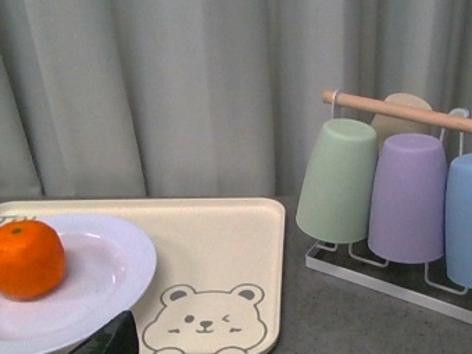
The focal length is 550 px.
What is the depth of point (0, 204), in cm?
72.2
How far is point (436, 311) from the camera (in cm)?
55.1
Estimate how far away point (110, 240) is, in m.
0.620
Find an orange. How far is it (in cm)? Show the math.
Location: (22, 256)
Endpoints: (23, 221), (23, 299)
Apparent size = 299 - 221 = 78 px
Actual size ≈ 7.8 cm
Distance = focal length × actual size / apparent size = 550 × 7.8 / 78 = 55.0 cm
